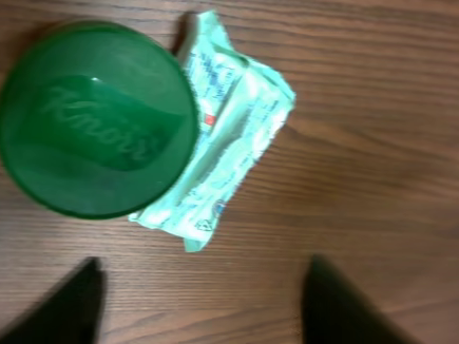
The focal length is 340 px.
In a depth map coloured red for near and blue for far, would the green-lidded jar at pixel (97, 110) be bluer than the teal packet at pixel (245, 96)?
Answer: No.
Someone behind the camera has a finger on the teal packet at pixel (245, 96). Should I tell them to slide it right or left to reach the green-lidded jar at pixel (97, 110)?
Answer: Left.
Coming at the teal packet at pixel (245, 96) from the same side as the green-lidded jar at pixel (97, 110): is that the left or right in the camera image?
Answer: Left.
